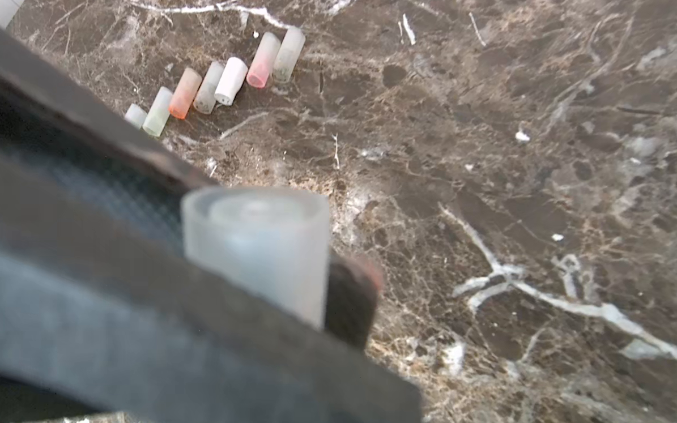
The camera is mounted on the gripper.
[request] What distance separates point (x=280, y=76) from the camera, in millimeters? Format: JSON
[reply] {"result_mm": 288}
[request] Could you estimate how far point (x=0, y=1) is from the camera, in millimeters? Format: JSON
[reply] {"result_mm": 441}
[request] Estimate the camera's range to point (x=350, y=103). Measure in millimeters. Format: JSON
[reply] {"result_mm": 273}
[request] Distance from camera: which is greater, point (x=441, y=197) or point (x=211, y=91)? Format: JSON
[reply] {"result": "point (x=211, y=91)"}
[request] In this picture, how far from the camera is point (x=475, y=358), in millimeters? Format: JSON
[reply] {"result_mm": 207}
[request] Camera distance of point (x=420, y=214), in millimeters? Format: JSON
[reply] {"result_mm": 238}
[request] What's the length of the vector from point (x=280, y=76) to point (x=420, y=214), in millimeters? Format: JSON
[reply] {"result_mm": 141}
